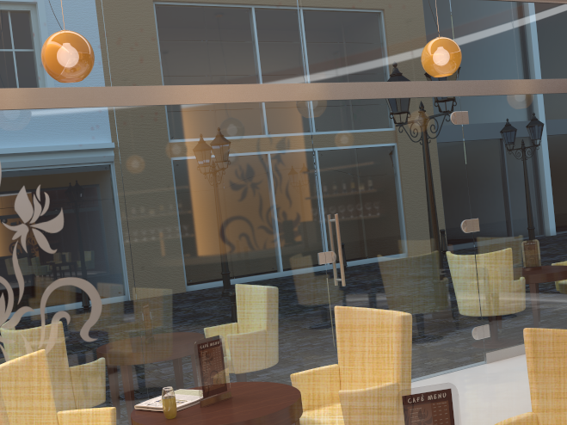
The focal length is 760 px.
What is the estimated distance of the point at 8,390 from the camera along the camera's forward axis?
3850mm

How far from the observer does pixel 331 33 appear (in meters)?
6.46

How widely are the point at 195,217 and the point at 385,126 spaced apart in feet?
6.46

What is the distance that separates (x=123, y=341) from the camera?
544 centimetres

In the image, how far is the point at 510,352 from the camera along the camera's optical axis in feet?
23.8

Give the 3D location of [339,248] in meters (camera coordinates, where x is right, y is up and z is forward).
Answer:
(0.46, -0.30, 6.31)

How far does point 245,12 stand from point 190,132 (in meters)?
1.09

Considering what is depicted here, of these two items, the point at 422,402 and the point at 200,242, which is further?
the point at 200,242

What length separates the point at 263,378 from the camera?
19.6ft

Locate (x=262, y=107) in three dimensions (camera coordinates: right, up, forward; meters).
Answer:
(-0.16, 0.83, 6.10)

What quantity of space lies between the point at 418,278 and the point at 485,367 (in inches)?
42.3

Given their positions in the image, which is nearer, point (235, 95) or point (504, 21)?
point (235, 95)

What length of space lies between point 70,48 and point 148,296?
6.54ft

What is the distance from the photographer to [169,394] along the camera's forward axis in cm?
362

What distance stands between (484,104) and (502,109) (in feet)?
0.77

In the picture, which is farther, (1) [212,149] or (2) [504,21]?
(2) [504,21]

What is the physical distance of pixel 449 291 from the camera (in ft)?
22.8

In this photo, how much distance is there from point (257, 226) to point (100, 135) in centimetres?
141

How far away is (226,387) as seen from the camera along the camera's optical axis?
3.92 m

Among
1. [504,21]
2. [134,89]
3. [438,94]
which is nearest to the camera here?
[134,89]

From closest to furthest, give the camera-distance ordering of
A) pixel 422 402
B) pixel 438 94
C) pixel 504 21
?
1. pixel 422 402
2. pixel 438 94
3. pixel 504 21

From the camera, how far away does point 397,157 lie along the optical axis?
673 cm

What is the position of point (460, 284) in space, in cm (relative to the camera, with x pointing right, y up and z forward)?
(163, -66, 701)
